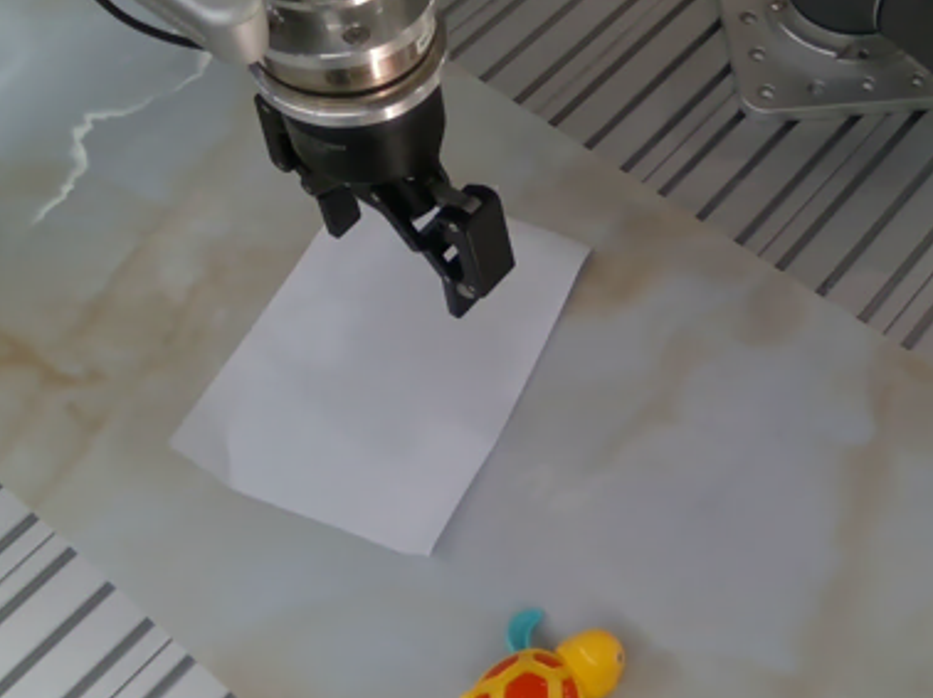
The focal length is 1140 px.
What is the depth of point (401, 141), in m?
0.520
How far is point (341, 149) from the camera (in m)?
0.514
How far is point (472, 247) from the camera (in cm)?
55.6
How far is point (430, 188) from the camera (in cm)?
55.3
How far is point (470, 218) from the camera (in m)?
0.544
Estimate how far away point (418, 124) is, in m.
0.522
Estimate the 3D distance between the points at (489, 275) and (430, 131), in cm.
8.3
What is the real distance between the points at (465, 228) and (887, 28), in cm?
53.1
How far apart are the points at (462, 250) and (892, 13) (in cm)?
51.7
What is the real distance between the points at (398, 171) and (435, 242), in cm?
5.6
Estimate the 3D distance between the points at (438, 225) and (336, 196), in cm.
9.0
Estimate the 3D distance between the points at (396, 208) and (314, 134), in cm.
6.7
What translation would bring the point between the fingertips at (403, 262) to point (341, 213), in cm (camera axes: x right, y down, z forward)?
-3.5, -2.8, 0.0
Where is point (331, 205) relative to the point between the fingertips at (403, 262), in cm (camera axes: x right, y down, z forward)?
-3.8, -3.1, -1.2
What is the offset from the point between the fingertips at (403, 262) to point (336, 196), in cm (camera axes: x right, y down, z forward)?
-3.5, -3.6, -1.3
